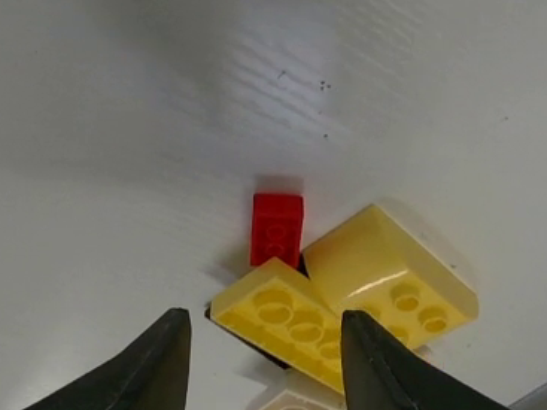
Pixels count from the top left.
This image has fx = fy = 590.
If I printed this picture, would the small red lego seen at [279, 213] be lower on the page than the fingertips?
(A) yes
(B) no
B
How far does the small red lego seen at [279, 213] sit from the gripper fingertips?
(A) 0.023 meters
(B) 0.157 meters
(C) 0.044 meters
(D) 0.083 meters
C
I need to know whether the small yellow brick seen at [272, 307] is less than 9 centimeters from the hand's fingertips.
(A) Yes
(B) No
A
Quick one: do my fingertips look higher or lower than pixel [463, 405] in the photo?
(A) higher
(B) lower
A
